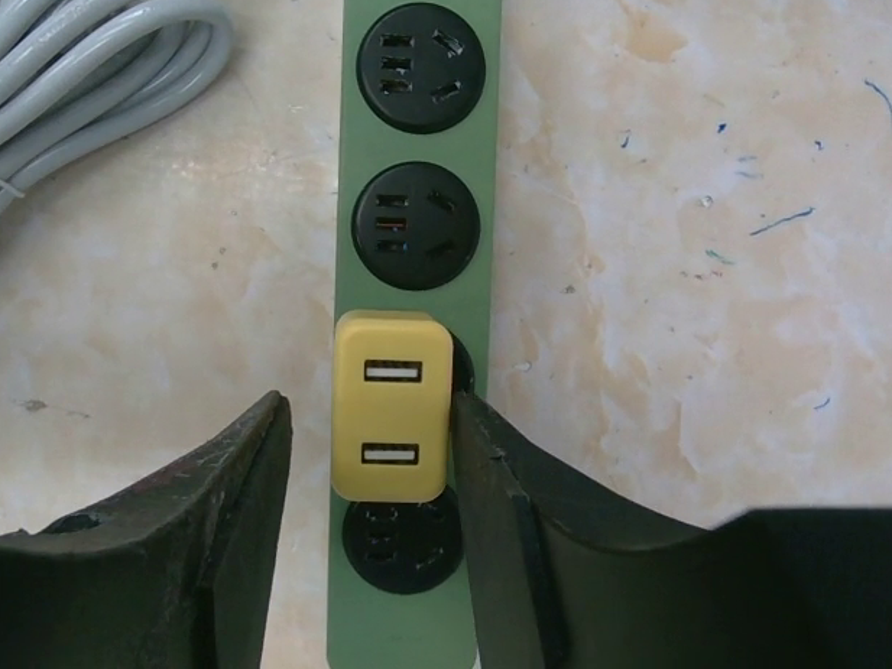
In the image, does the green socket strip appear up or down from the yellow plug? up
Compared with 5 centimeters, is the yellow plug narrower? Yes.
